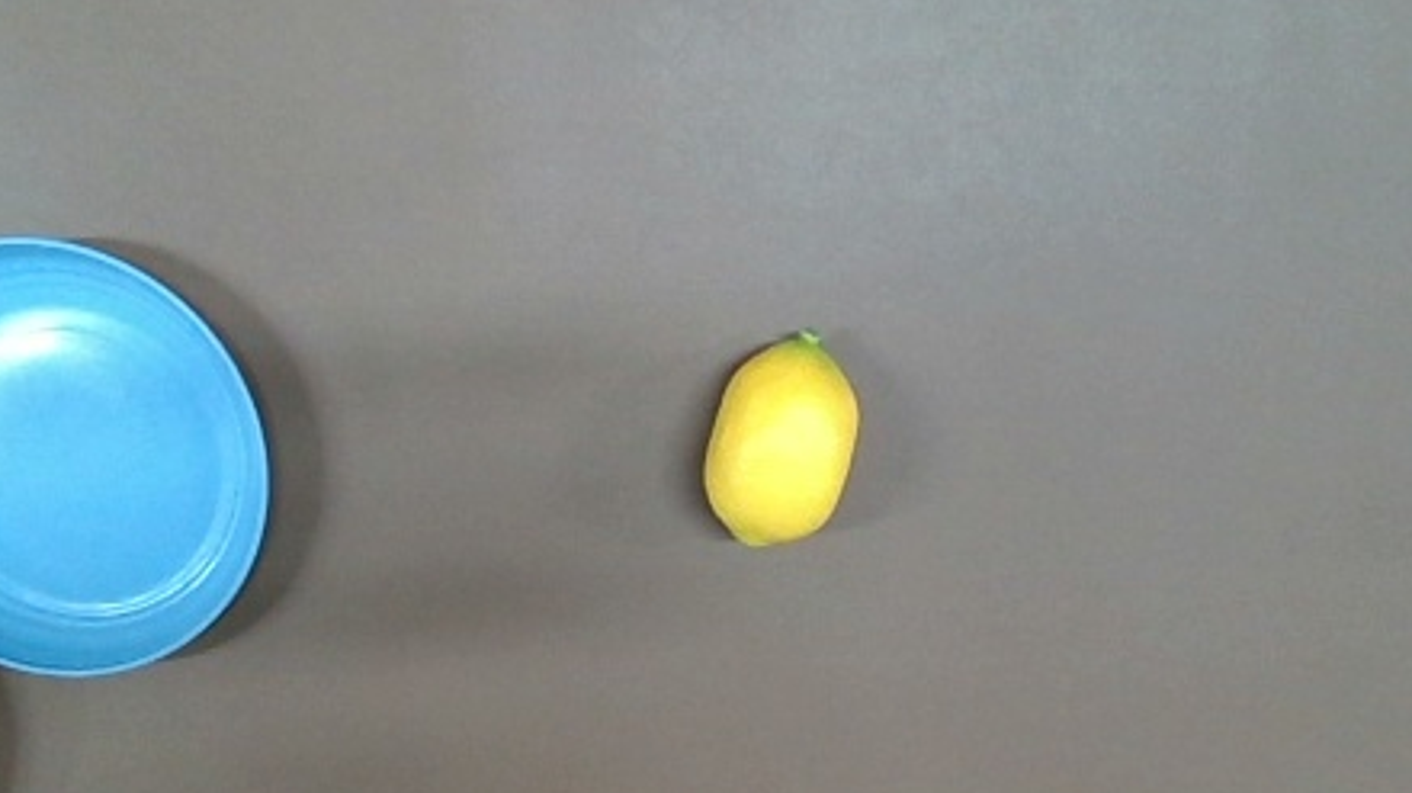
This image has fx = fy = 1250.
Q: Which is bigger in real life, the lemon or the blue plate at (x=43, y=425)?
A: blue plate
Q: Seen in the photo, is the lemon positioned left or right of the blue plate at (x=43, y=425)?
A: right
